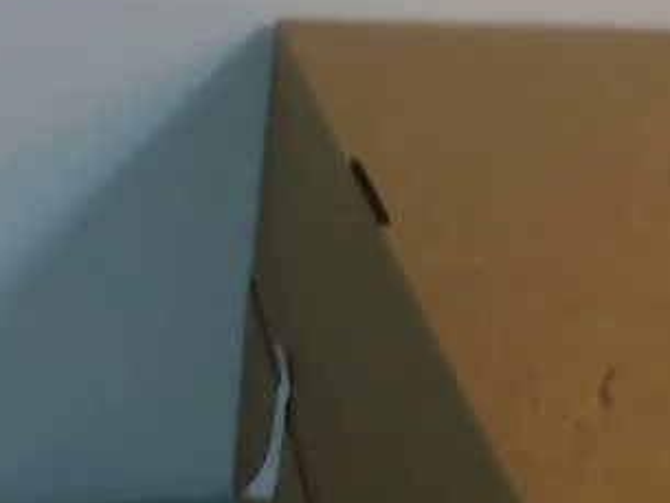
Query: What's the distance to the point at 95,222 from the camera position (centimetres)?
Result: 64.0 centimetres.
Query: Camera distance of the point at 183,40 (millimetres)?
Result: 602 millimetres.
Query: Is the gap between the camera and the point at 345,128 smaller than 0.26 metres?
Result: No.
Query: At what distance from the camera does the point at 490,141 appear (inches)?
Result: 20.5 inches.
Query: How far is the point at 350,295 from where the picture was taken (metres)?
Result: 0.487 metres.
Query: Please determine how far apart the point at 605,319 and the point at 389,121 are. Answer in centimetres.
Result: 15.2 centimetres.
